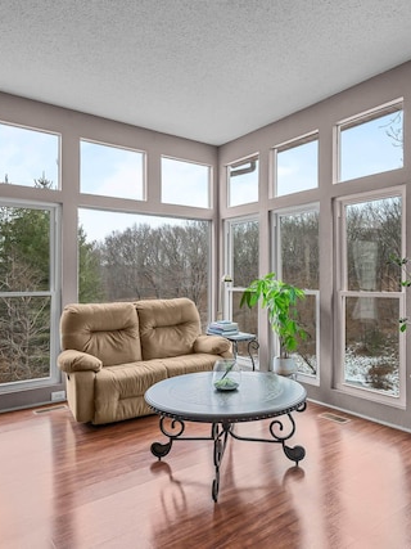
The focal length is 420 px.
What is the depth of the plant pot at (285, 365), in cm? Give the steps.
Endpoints: (272, 366), (297, 366)
Real span ≈ 26.1 cm
Apparent span = 297 - 272 = 25 px
Distance from the camera = focal length · real span / apparent span = 420 · 26.1 / 25 = 438.5 cm
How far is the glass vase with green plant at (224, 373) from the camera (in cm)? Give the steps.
Endpoints: (226, 359), (226, 392)
Real span ≈ 23.1 cm
Apparent span = 392 - 359 = 33 px
Distance from the camera = focal length · real span / apparent span = 420 · 23.1 / 33 = 294.0 cm
